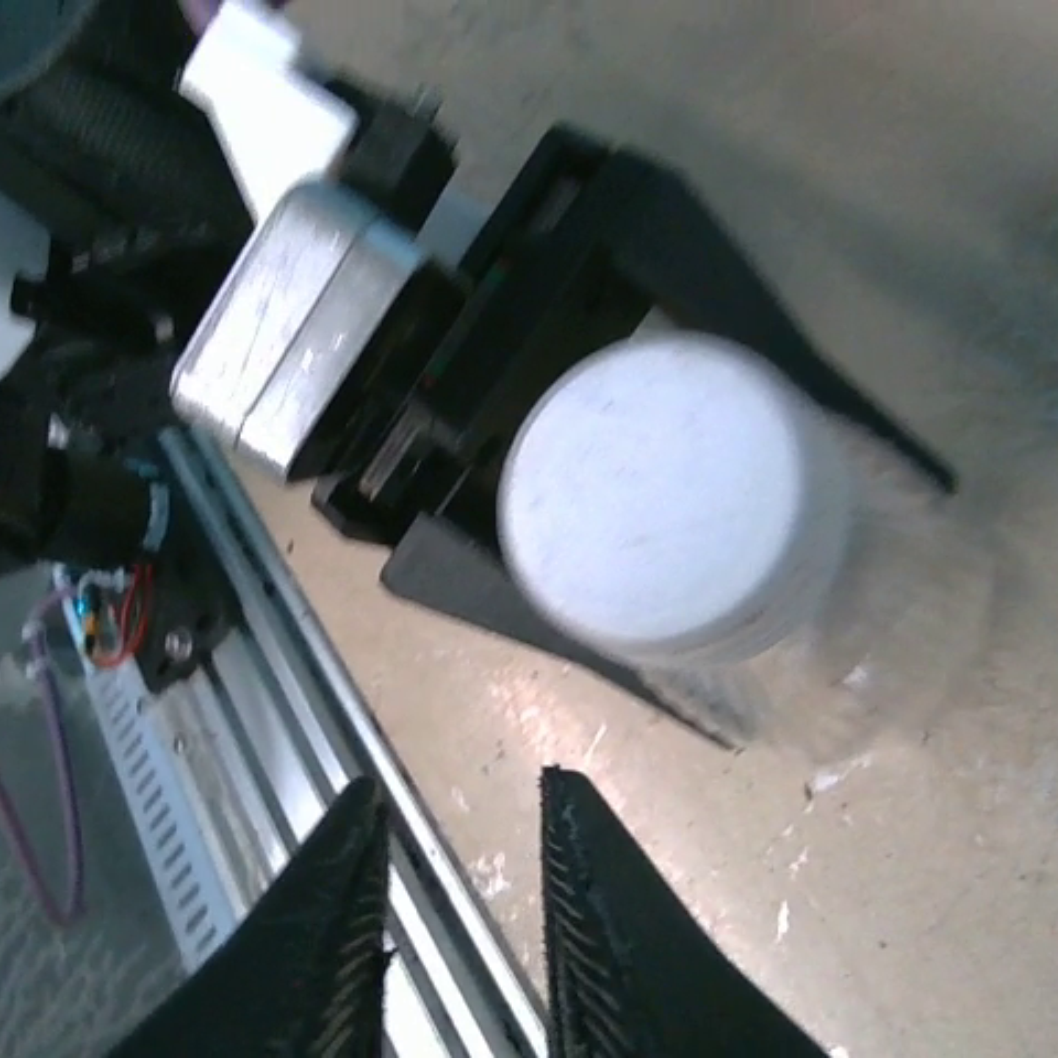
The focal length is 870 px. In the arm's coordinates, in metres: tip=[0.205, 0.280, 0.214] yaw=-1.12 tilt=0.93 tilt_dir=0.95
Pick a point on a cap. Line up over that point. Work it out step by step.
Cap: pixel (673, 497)
Where the gripper would land: (840, 794)
Offset right in the picture ~ 0.024 m, after correcting for the viewing angle (in raw pixels, the point is left of the landing spot)
Offset up in the picture ~ 0.035 m
Picture right, in the arm's axes = (cos(yaw), sin(yaw)) = (cos(-1.12), sin(-1.12)) = (0.436, -0.900)
Picture up, in the arm's axes = (-sin(yaw), cos(yaw)) = (0.900, 0.436)
Move = offset right * picture right + offset up * picture up = 0.024 * (0.436, -0.900) + 0.035 * (0.900, 0.436) = (0.042, -0.006) m
New position = tip + move = (0.205, 0.280) + (0.042, -0.006) = (0.247, 0.274) m
Distance to move = sqrt(0.042**2 + (-0.006)**2) = 0.042 m
Lined up to begin with (within 0.02 m)? 0.042 >= 0.02, so no
